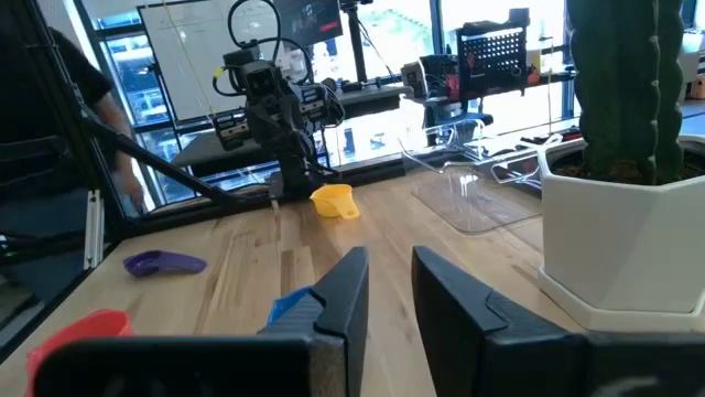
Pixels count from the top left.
Q: How much extra distance from the camera does the spot at [322, 250] have compared with the spot at [552, 173]?
A: approx. 21.6 centimetres
Q: What's the length of the vector from the spot at [552, 173] to the spot at [180, 53]?
A: approx. 354.4 centimetres
Q: Let me know the depth of the spot at [540, 79].
A: approx. 273.5 centimetres
Q: Who is nearer to the camera, the spot at [566, 310] or the spot at [441, 213]?
A: the spot at [566, 310]
